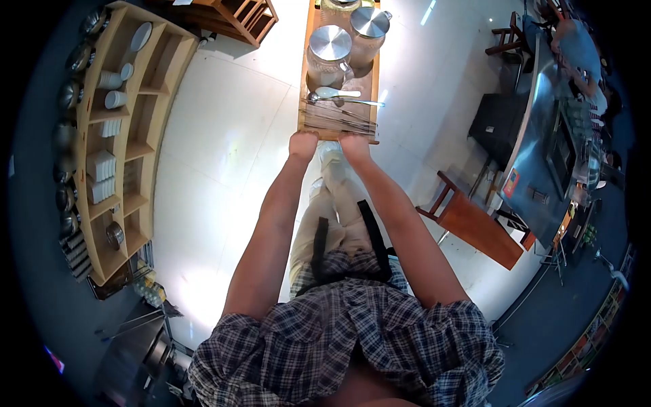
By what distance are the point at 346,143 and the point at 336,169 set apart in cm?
51.3

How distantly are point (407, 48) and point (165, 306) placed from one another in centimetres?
358.8

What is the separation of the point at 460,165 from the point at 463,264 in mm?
1146

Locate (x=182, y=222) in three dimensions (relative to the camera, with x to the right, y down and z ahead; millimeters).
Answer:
(-1221, 223, 1467)

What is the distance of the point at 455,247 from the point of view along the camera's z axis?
5.521ft

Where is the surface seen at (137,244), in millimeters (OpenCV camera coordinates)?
(-1930, 494, 1442)

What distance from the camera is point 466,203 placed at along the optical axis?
0.945m

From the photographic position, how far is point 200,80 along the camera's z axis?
1.091 metres

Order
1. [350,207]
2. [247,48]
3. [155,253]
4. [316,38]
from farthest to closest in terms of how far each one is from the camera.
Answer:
[155,253]
[247,48]
[350,207]
[316,38]

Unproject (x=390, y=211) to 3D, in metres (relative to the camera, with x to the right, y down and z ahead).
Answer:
(0.126, 0.030, 0.387)

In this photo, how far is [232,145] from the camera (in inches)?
50.07

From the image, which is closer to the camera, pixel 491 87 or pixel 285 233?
pixel 285 233

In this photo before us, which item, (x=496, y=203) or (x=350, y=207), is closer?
(x=350, y=207)

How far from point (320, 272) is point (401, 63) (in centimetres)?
135.3

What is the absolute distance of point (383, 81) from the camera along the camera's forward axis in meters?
1.187

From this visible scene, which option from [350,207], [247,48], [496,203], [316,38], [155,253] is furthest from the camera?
[155,253]

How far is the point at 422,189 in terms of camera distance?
1399 mm

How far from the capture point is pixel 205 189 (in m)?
1.360

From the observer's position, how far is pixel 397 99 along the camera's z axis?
1.228 m

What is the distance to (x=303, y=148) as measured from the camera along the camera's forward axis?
1.722 ft

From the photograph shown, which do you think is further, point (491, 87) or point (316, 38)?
point (491, 87)

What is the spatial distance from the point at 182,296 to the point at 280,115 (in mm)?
2288

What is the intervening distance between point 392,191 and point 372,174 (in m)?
0.077
